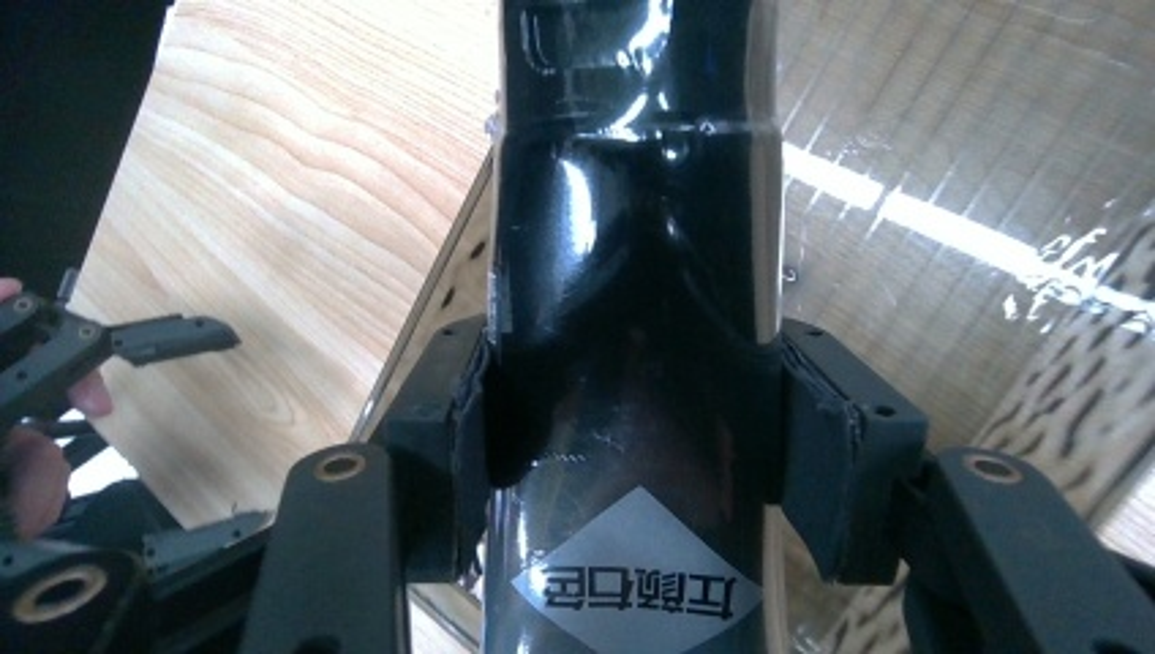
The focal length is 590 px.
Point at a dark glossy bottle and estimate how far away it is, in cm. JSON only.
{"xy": [636, 279], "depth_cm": 7.5}
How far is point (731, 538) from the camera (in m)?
0.076
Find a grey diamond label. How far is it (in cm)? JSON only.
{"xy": [630, 587], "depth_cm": 7.7}
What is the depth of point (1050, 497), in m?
0.061
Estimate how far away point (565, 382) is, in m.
0.077
